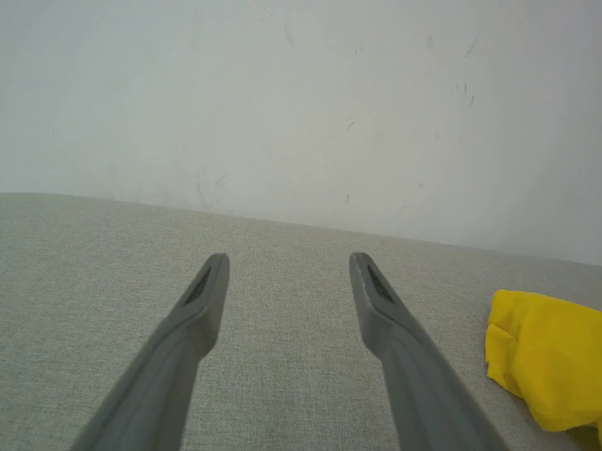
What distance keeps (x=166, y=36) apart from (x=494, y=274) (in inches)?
21.50

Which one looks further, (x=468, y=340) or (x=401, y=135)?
(x=401, y=135)

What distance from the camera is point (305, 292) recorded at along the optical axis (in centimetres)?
29.1

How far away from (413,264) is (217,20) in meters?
0.416

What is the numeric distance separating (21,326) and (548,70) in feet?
2.323

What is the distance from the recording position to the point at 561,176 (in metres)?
0.562

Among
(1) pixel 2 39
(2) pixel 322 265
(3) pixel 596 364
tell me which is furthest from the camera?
(1) pixel 2 39

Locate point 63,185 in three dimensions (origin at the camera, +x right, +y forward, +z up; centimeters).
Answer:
(-41.9, 53.1, 7.1)

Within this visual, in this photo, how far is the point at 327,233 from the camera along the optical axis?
0.421 m

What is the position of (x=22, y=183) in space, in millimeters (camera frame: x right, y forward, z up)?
(-492, 527, 74)

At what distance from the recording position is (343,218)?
0.590 metres

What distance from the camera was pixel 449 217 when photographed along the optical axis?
1.961 ft

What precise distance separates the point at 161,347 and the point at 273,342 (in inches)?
6.94

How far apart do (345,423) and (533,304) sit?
7.16 inches

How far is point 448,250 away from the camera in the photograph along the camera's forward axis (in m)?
0.438

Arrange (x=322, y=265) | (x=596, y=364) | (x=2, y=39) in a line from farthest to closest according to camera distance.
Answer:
(x=2, y=39), (x=322, y=265), (x=596, y=364)

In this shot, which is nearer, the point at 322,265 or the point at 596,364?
the point at 596,364

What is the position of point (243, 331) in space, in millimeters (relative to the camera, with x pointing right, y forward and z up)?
(-44, 238, -81)

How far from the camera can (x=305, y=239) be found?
15.42 inches

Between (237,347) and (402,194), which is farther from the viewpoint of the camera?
(402,194)

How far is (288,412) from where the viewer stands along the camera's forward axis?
19.1cm

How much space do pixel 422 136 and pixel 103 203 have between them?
488 mm

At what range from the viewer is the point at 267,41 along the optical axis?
0.430 meters
